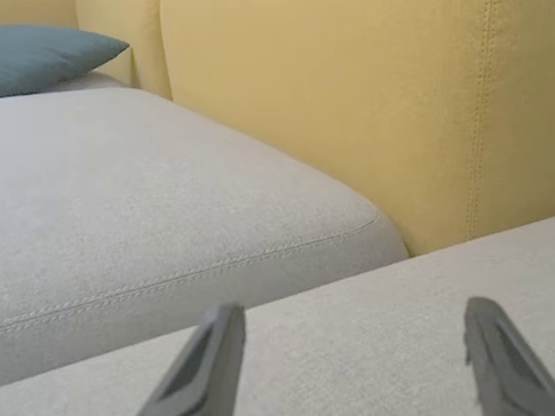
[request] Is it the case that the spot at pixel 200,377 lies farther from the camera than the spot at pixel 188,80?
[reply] no
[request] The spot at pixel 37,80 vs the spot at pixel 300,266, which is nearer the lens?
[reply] the spot at pixel 300,266
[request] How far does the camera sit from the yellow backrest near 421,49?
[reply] 58.9 cm
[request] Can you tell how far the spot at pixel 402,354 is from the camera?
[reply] 28.3 cm
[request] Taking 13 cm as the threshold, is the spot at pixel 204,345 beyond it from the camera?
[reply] no
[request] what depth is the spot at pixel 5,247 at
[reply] 53.0 cm
